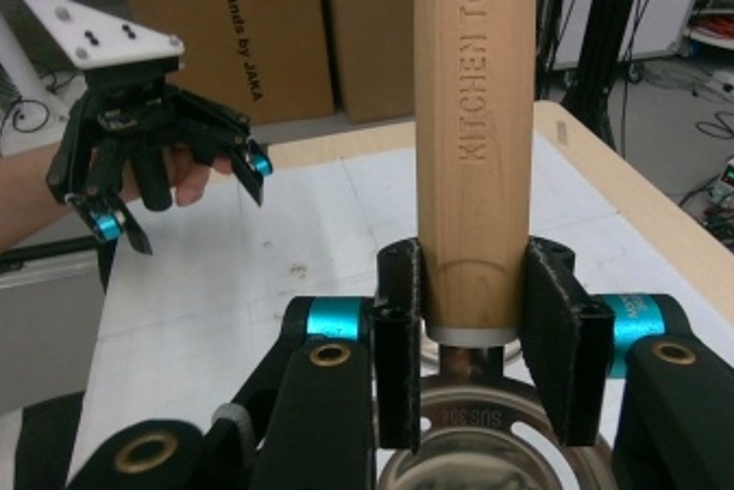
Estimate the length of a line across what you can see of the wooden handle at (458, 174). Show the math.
Physical size ≈ 2.3 cm
Edges: (417, 174), (530, 174)
Size in the image = 530 − 417 = 113 px
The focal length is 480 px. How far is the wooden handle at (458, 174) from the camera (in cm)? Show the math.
Depth = focal length × physical size ÷ size in the image = 480 × 2.3 ÷ 113 = 9.8 cm
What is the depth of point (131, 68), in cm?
30.3
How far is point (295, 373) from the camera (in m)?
0.06
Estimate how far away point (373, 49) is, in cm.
182.1
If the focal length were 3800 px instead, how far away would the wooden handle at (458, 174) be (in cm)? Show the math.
Depth = focal length × physical size ÷ size in the image = 3800 × 2.3 ÷ 113 = 77.3 cm
